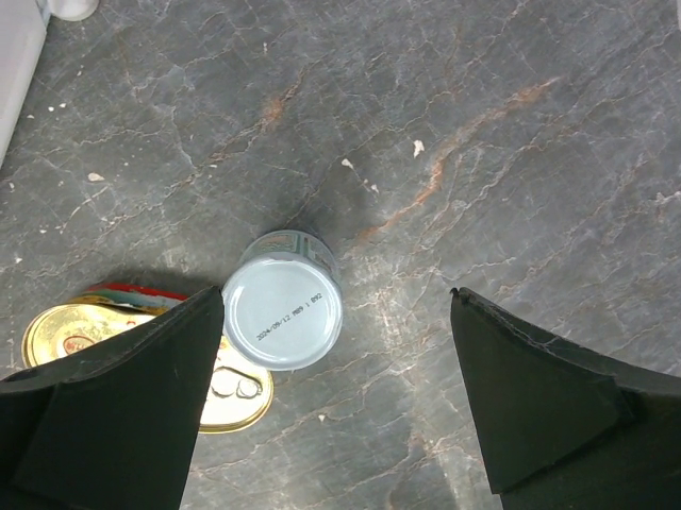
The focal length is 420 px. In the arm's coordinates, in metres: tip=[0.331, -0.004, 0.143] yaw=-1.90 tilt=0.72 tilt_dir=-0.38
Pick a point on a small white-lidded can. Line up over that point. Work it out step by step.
Small white-lidded can: at (282, 296)
Going straight down, the gripper lands at: (329, 265)
Error right in the picture ≈ -0.025 m
Error up in the picture ≈ -0.015 m
Picture right, in the arm's axes = (cos(yaw), sin(yaw)) = (cos(-1.90), sin(-1.90)) = (-0.323, -0.946)
Picture up, in the arm's axes = (-sin(yaw), cos(yaw)) = (0.946, -0.323)
Move = error right * picture right + error up * picture up = -0.025 * (-0.323, -0.946) + (-0.015) * (0.946, -0.323) = (-0.006, 0.028) m
New position = tip + move = (0.331, -0.004) + (-0.006, 0.028) = (0.325, 0.024) m
Distance to move = sqrt((-0.006)^2 + 0.028^2) = 0.029 m
Lined up to begin with (within 0.02 m)? 0.029 >= 0.02, so no
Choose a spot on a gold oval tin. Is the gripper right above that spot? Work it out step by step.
Gold oval tin: at (65, 329)
Going straight down, the gripper lands at: (329, 265)
Error right in the picture ≈ -0.153 m
Error up in the picture ≈ -0.041 m
Picture right, in the arm's axes = (cos(yaw), sin(yaw)) = (cos(-1.90), sin(-1.90)) = (-0.323, -0.946)
Picture up, in the arm's axes = (-sin(yaw), cos(yaw)) = (0.946, -0.323)
Move = error right * picture right + error up * picture up = -0.153 * (-0.323, -0.946) + (-0.041) * (0.946, -0.323) = (0.011, 0.158) m
New position = tip + move = (0.331, -0.004) + (0.011, 0.158) = (0.342, 0.154) m
Distance to move = sqrt(0.011^2 + 0.158^2) = 0.158 m
Lined up (within 0.02 m)? 0.158 >= 0.02, so no
